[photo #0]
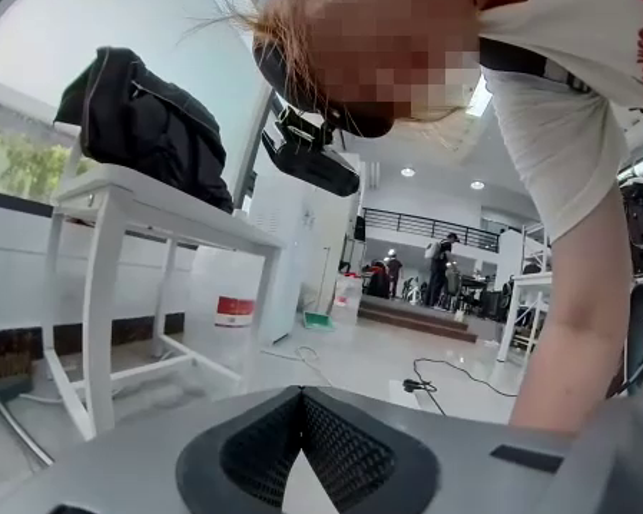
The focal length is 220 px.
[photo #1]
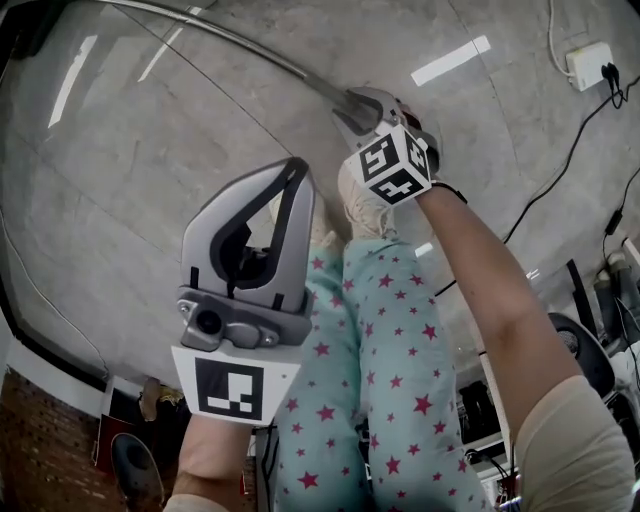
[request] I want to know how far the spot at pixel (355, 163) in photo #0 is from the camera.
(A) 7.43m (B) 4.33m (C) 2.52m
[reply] (C) 2.52m
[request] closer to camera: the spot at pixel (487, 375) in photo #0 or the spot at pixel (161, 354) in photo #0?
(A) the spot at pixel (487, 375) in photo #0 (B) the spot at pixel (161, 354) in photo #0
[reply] (B) the spot at pixel (161, 354) in photo #0
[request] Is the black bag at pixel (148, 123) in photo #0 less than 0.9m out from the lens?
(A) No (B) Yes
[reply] (B) Yes
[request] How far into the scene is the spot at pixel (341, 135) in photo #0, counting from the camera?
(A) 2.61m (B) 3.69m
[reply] (B) 3.69m
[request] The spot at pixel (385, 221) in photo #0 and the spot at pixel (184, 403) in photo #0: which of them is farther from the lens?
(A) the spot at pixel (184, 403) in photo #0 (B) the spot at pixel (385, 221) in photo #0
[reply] (B) the spot at pixel (385, 221) in photo #0
